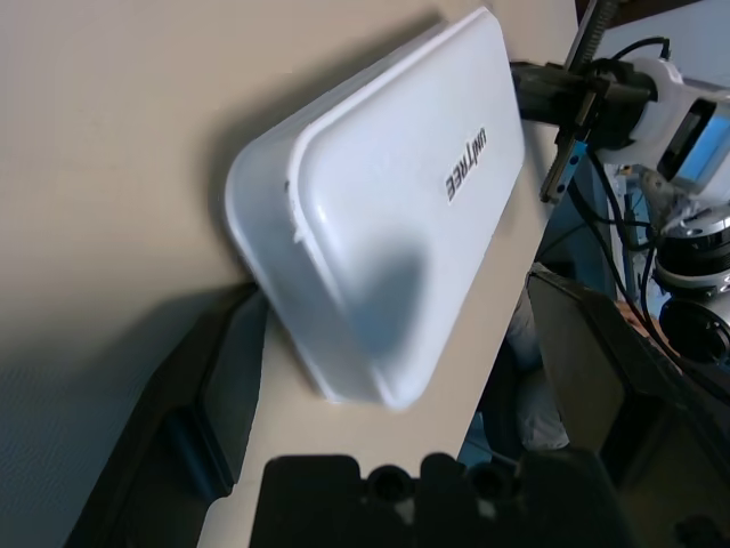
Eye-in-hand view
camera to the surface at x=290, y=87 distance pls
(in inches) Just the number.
5.5
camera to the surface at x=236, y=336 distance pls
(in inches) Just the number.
3.9
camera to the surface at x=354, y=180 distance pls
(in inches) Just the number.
4.5
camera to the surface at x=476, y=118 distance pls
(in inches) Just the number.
7.4
